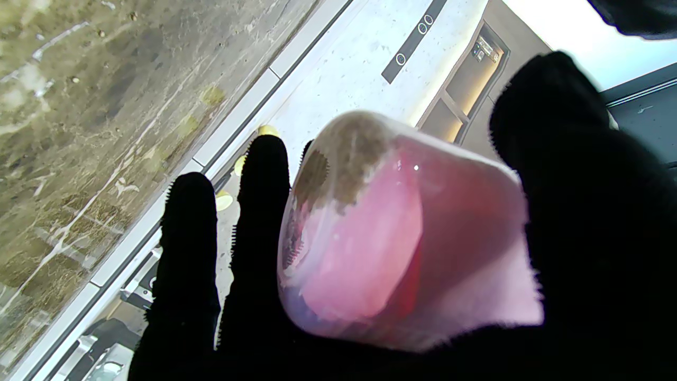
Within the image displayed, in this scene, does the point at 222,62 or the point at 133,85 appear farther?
the point at 222,62

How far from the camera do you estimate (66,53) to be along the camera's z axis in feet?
0.390

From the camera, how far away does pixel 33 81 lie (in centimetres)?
11.3

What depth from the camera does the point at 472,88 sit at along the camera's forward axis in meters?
0.844

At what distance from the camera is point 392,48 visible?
28.53 inches

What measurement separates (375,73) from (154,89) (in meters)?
0.585

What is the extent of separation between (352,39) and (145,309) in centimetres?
68.7

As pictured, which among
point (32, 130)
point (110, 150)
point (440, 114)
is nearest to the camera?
point (32, 130)

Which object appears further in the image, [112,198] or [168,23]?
[112,198]

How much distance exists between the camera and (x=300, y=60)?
2.006 ft

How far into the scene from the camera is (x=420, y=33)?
770mm

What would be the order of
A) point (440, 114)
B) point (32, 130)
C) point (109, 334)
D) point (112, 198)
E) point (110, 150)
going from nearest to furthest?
1. point (32, 130)
2. point (110, 150)
3. point (112, 198)
4. point (109, 334)
5. point (440, 114)

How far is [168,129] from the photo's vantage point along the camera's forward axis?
0.284 metres

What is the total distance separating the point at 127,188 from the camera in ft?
0.949

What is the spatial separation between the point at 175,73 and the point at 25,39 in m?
0.127

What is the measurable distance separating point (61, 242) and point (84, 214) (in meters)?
0.027

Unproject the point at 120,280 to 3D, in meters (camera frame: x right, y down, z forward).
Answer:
(-0.333, 0.146, 0.459)

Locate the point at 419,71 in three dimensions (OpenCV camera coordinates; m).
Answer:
(0.238, -0.311, 0.760)

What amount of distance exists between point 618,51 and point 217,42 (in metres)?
1.500

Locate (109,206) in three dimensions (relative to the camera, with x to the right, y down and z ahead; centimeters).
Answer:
(-21.2, 1.7, 27.8)

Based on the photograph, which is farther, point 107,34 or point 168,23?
point 168,23

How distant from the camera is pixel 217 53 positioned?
0.267 m

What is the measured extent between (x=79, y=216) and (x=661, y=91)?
193.8cm
